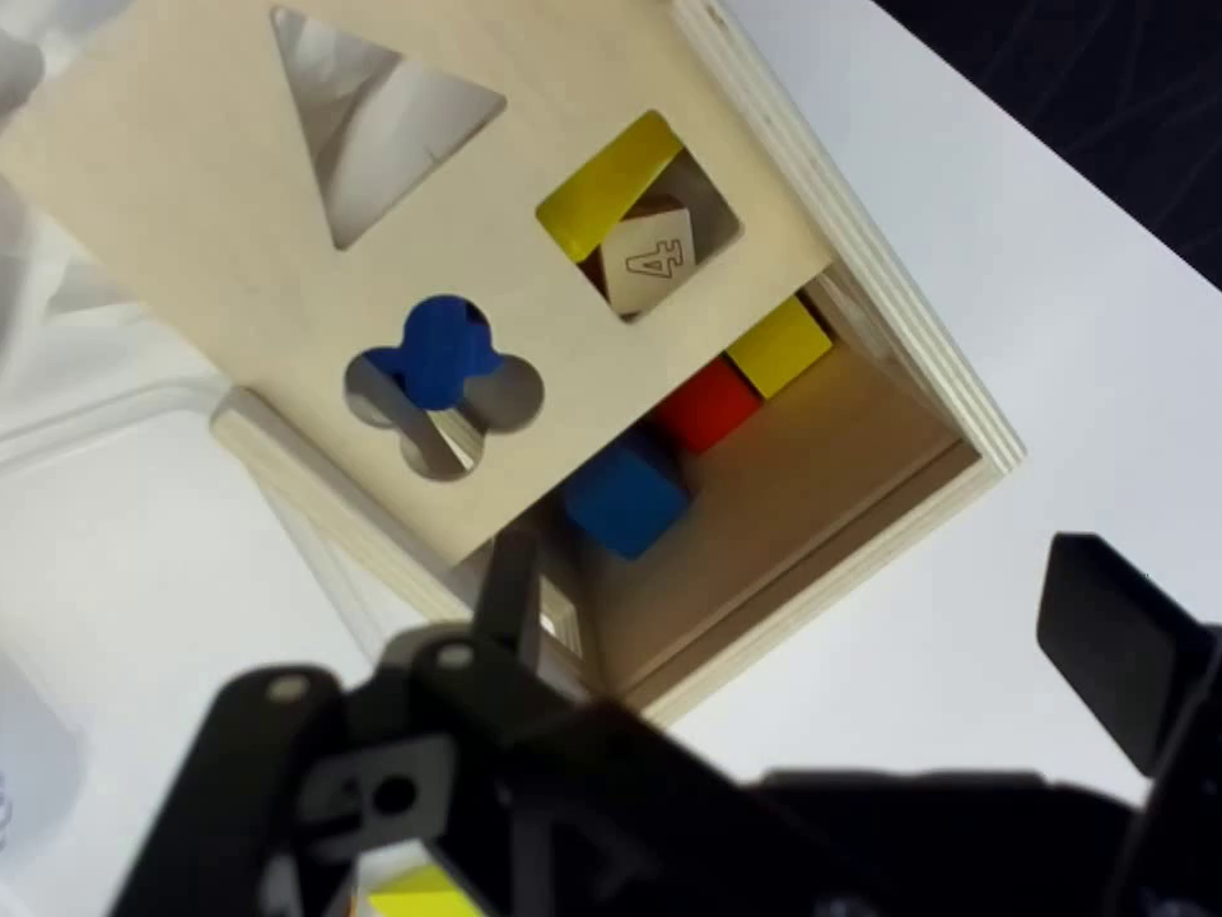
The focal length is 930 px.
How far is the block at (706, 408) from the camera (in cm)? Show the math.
Physical span ~ 3.2 cm
Edges: (671, 438), (742, 378)
Span in the image = sqrt((742 - 671)**2 + (438 - 378)**2) = 93 px
Depth = focal length * physical span / span in the image = 930 * 3.2 / 93 = 32.0 cm
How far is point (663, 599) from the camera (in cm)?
27.5
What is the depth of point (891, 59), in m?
0.323
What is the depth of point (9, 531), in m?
0.343
